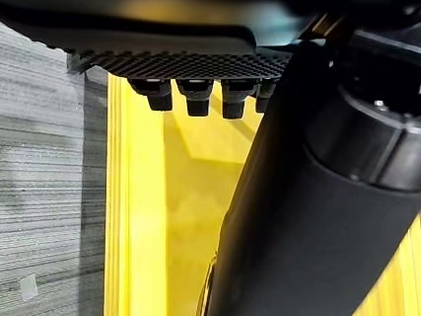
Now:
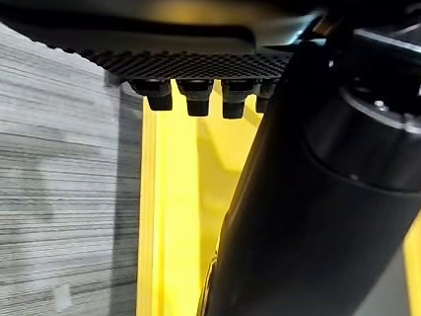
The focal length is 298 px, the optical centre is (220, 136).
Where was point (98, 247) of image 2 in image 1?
[64, 237]
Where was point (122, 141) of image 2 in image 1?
[87, 130]
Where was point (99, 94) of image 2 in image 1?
[61, 81]
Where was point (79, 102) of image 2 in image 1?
[40, 90]
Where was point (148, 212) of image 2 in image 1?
[114, 202]
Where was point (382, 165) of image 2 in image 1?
on the gripper
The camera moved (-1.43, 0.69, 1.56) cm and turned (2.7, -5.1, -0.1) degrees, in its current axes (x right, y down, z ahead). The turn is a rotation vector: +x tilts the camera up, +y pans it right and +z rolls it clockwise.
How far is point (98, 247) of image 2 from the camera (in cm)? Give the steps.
In image 1: (64, 237)
Lens distortion: small
Without the rotation = (64, 237) rotated by (-2.7, 5.1, 0.1) degrees = (94, 248)
Disparity in x = 94 - 98 = -4 px, too small to triangulate
Depth by eye ~ 61.1 cm
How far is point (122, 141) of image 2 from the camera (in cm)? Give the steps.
In image 1: (87, 130)
Lens distortion: small
Without the rotation = (87, 130) rotated by (-2.7, 5.1, 0.1) degrees = (118, 144)
Disparity in x = 118 - 122 = -4 px, too small to triangulate
Depth by eye ~ 70.0 cm
